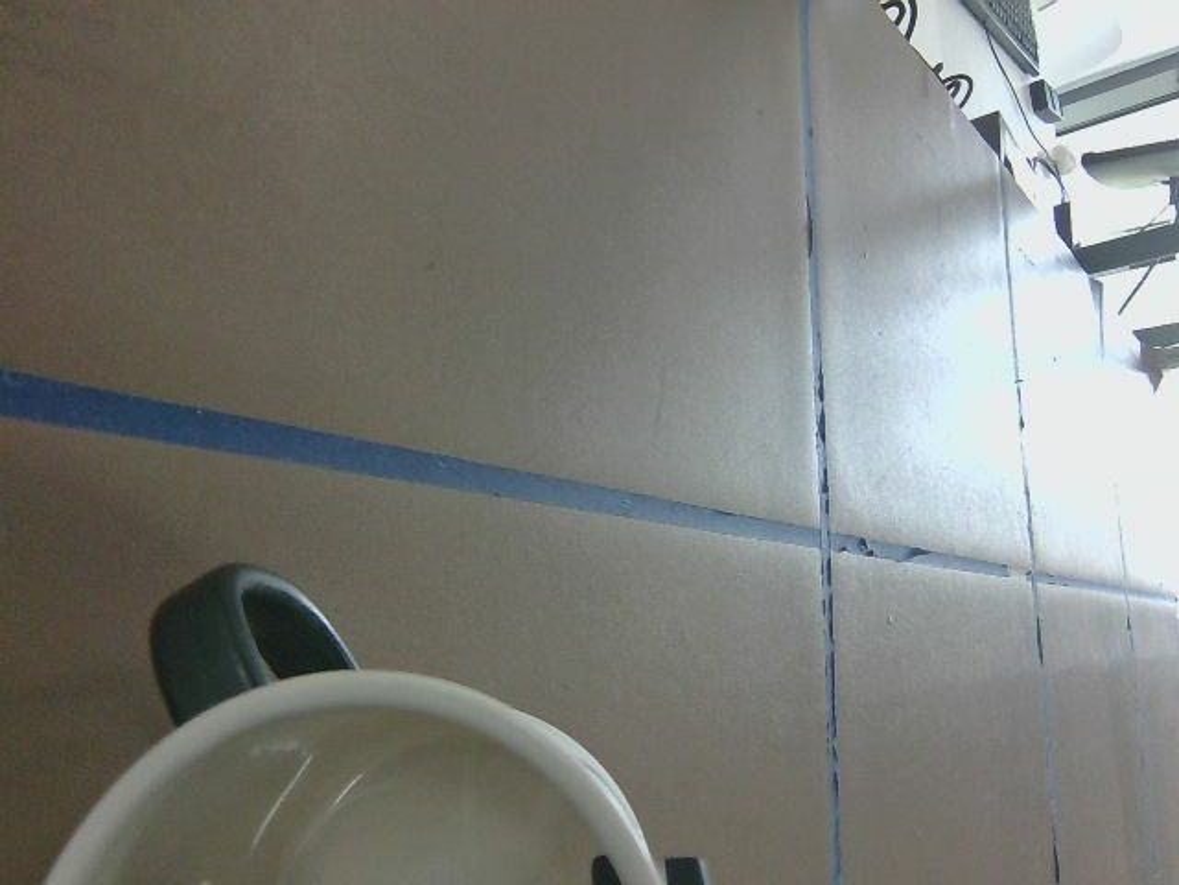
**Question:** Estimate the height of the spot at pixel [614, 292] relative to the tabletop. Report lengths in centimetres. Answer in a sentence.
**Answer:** Its height is 0.0 centimetres.

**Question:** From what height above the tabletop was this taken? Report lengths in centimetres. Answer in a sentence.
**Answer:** The camera is at 21.2 centimetres.

